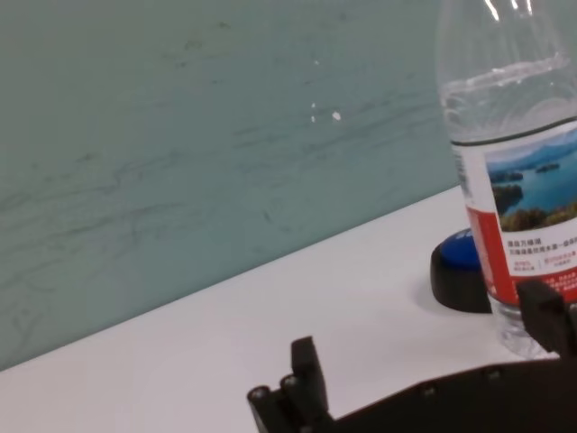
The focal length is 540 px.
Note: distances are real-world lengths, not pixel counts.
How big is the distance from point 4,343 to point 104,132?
0.22 metres

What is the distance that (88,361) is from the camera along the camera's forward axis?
0.48 meters

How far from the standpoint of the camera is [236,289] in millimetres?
533

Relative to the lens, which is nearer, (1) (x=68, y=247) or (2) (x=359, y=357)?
(2) (x=359, y=357)

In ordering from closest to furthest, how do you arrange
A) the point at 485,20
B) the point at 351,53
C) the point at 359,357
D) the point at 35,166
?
the point at 485,20, the point at 359,357, the point at 35,166, the point at 351,53

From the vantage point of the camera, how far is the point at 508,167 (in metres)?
0.26

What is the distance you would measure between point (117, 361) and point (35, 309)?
117 millimetres

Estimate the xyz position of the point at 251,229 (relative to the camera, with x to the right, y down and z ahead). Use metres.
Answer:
(-0.046, 0.003, 0.570)

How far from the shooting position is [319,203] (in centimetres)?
58.9

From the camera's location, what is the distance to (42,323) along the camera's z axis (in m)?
0.52

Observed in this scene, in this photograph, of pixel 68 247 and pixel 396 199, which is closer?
pixel 68 247

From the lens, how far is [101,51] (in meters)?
0.49

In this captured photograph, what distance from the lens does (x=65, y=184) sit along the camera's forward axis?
0.50 metres

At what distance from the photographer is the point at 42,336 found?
52.3 cm

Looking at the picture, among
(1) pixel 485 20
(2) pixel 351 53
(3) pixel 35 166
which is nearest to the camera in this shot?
(1) pixel 485 20

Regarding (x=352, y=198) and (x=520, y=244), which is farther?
(x=352, y=198)

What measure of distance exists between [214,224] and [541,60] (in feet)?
1.22

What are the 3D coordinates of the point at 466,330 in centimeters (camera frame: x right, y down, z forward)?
(10.8, 6.6, 34.4)

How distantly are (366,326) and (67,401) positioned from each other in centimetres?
23.5

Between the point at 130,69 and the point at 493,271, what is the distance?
14.72 inches

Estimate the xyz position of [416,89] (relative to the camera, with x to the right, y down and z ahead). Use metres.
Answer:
(0.133, -0.151, 0.599)

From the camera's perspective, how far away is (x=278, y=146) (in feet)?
1.84

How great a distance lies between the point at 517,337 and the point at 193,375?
8.82 inches
